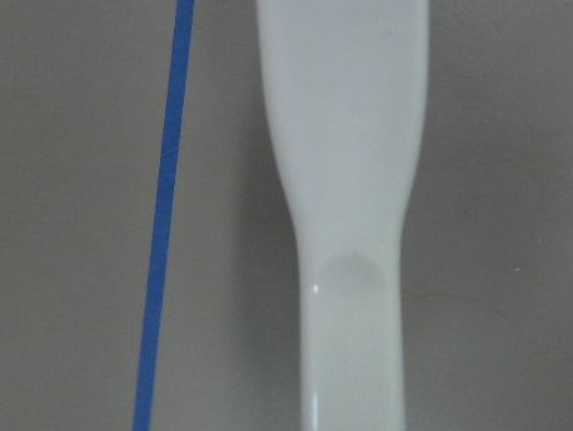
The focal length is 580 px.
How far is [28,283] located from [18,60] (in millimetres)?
128

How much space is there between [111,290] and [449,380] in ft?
0.644

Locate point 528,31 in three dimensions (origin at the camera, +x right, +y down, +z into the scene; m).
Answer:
(0.129, -0.097, 0.301)

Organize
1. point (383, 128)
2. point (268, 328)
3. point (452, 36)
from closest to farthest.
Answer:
point (383, 128) < point (452, 36) < point (268, 328)

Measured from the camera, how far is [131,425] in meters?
0.341

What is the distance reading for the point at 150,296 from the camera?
0.334m

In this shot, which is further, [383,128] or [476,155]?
[476,155]

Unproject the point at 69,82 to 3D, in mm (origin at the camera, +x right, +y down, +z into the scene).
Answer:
(-123, -76, 327)

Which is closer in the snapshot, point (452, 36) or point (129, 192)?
point (452, 36)

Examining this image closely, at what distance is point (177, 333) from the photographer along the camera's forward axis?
1.096 ft

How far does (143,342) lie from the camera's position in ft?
1.104

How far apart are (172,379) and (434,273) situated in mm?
160

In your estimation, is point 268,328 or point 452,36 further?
point 268,328

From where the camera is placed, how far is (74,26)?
0.324m

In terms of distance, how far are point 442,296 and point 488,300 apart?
0.082ft

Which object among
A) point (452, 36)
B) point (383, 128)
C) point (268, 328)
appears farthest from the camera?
point (268, 328)

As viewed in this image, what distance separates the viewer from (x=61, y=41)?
32.6 cm

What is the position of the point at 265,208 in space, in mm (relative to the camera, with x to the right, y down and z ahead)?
(-11, -4, 323)

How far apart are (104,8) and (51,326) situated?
18.4 cm

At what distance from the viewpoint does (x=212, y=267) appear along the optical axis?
1.079 ft

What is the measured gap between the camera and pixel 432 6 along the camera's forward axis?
0.304 m

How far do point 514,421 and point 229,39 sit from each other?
26.2 cm

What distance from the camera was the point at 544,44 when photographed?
30.0 centimetres
